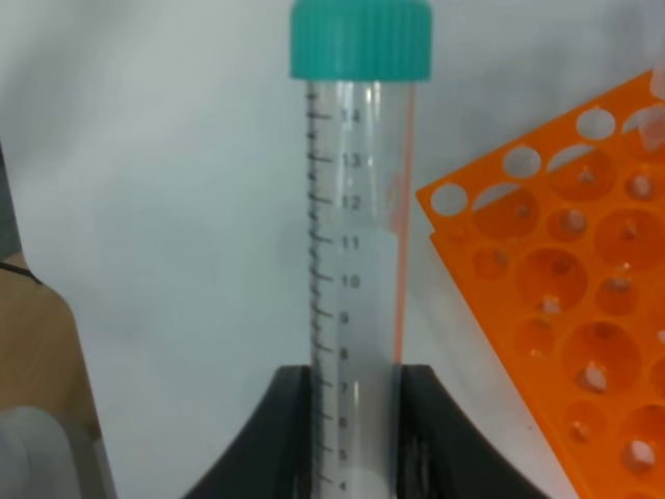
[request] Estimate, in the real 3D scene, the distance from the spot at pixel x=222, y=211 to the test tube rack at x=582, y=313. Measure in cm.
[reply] The 3D distance between the spot at pixel x=222, y=211 and the test tube rack at x=582, y=313 comes to 21.4 centimetres.
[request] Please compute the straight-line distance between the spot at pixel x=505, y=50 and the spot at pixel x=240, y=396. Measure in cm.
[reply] The real-world distance between the spot at pixel x=505, y=50 and the spot at pixel x=240, y=396 is approximately 22.7 centimetres.
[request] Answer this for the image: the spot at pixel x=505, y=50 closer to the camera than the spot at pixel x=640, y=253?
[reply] no
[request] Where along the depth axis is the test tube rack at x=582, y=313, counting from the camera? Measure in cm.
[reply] Seen from the camera, the test tube rack at x=582, y=313 lies at a depth of 25.5 centimetres.
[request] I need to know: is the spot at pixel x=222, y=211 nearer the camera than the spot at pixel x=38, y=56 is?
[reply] yes
